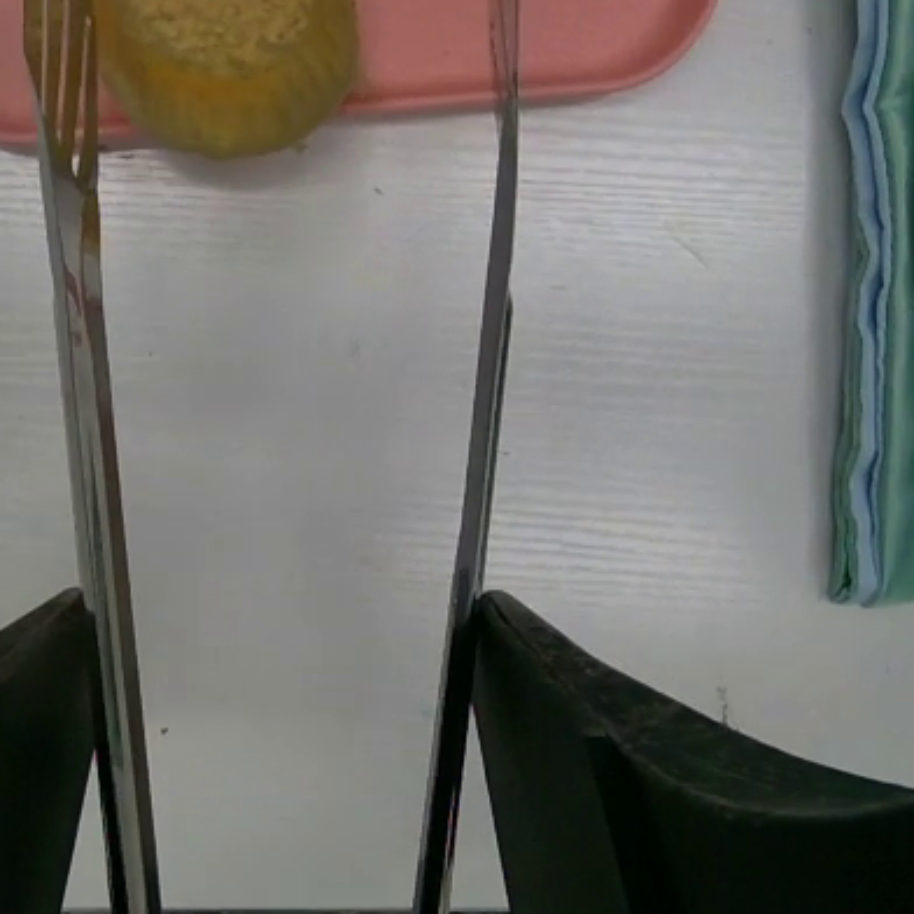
The horizontal offset in the image from the tool tip to the yellow bun seen at x=227, y=33 is 1.4 centimeters left.
To bring the tool in line with the pink tray seen at x=598, y=33, nudge it right.
In the pointing direction, the distance still to close between the jaws and the yellow bun seen at x=227, y=33 is 12.1 centimeters.
